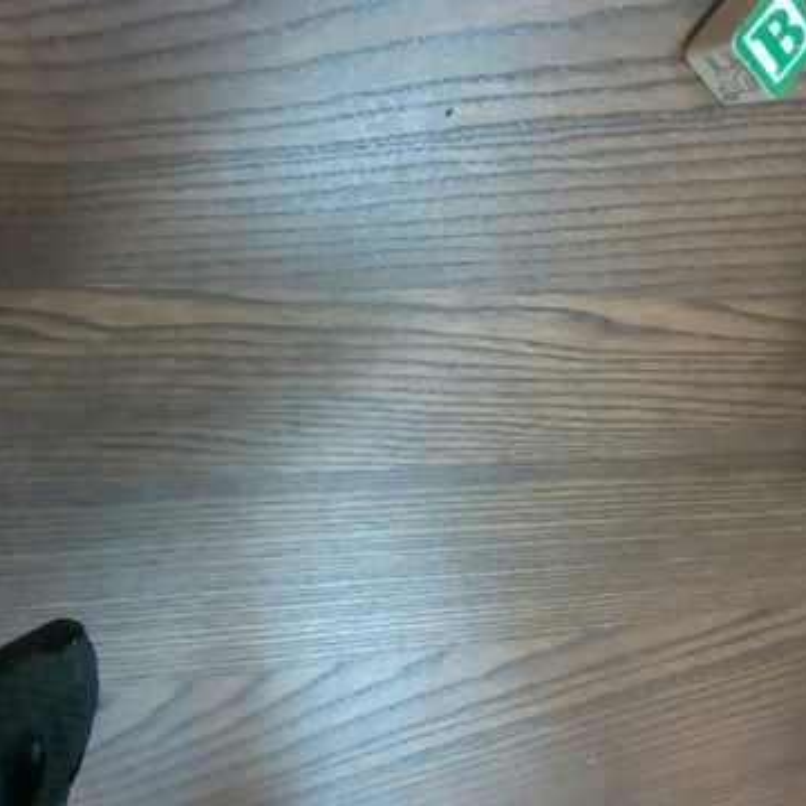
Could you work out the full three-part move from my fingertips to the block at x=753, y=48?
Right 104 mm; up 73 mm; forward 218 mm.
